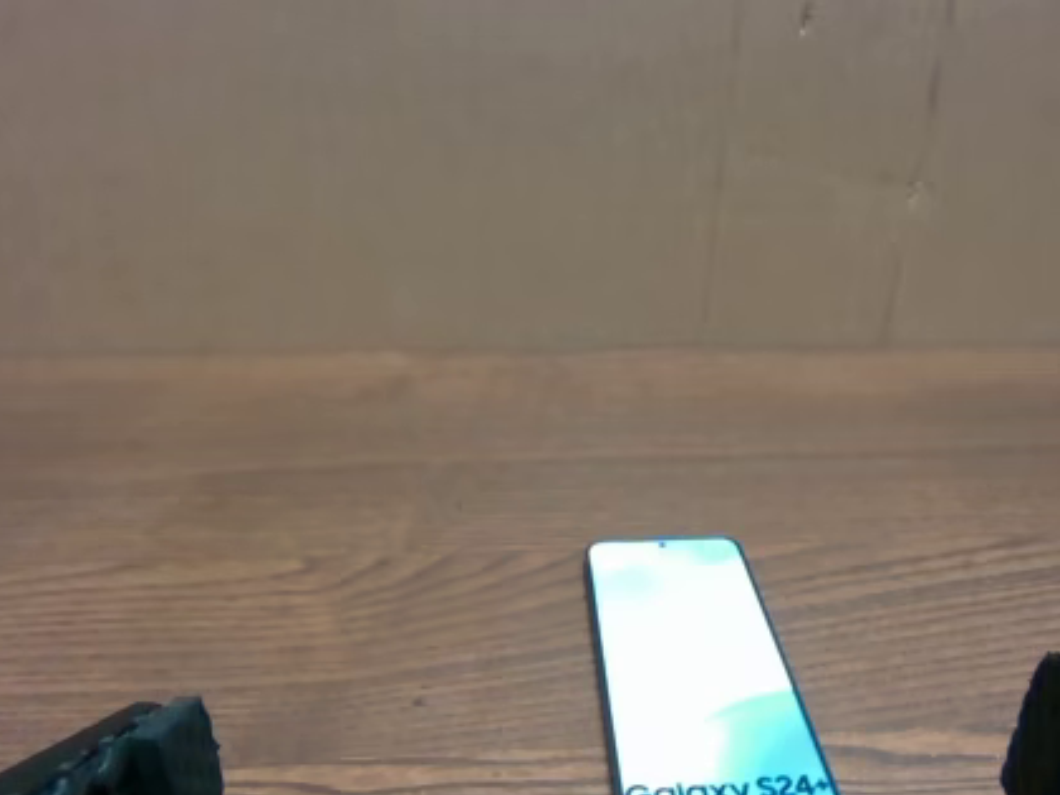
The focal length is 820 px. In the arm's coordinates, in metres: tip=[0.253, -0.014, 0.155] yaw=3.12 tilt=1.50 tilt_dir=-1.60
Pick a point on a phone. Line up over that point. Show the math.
Phone: pixel (720, 771)
Where the gripper would land: below the picture
Gap right in the picture ≈ 0.056 m
Gap up in the picture ≈ 0.129 m
Picture right, in the arm's axes = (cos(yaw), sin(yaw)) = (cos(3.12), sin(3.12)) = (-1.000, 0.022)
Picture up, in the arm's axes = (-sin(yaw), cos(yaw)) = (-0.022, -1.000)
Move = gap right × picture right + gap up × picture up = 0.056 × (-1.000, 0.022) + 0.129 × (-0.022, -1.000) = (-0.059, -0.128) m
Goal = tip + move = (0.253, -0.014) + (-0.059, -0.128) = (0.194, -0.142) m
Length of the move = √((-0.059)² + (-0.128)²) = 0.141 m
Lined up before the move (within 0.02 m)? 0.141 ≥ 0.02, so no
